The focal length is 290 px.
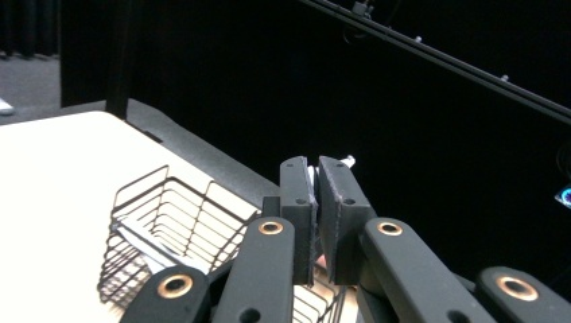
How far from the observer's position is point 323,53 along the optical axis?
115.6 centimetres

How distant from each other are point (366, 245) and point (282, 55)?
125.5 cm

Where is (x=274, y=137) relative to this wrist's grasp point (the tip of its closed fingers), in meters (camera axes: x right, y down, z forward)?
(-0.063, -0.120, 1.267)

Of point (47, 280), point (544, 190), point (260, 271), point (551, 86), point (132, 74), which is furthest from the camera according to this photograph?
point (132, 74)

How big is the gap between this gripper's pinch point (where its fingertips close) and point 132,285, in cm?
30.1

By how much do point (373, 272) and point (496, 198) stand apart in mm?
1244

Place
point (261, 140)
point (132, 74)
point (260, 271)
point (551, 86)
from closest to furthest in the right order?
point (260, 271)
point (551, 86)
point (261, 140)
point (132, 74)

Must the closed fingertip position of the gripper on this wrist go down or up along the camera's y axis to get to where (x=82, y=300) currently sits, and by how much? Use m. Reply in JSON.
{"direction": "down", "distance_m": 0.132}

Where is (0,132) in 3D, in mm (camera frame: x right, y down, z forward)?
(-427, -44, 436)

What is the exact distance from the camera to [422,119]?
107.9 centimetres

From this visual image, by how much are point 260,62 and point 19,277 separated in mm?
1151

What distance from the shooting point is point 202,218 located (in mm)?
451

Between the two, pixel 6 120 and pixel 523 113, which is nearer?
pixel 523 113

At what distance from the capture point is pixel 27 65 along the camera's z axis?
6.336 feet

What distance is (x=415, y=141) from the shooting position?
111.2 centimetres

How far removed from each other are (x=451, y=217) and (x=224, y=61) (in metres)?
1.183

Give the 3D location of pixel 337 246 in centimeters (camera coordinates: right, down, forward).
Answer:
(1.4, 2.3, 8.0)

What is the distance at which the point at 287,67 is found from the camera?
4.072 ft

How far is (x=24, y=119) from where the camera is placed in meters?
1.483

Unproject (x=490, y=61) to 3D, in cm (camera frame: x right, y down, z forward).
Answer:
(67.6, -33.2, 95.4)

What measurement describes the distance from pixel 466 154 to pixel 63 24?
169.2 cm

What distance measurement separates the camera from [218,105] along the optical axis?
1.452m

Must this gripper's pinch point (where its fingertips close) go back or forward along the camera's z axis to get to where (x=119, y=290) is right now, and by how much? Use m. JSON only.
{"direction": "forward", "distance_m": 0.194}

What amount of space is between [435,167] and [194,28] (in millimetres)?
1222

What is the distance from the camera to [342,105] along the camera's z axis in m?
1.191

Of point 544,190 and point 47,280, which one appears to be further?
point 544,190

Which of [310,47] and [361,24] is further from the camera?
[310,47]
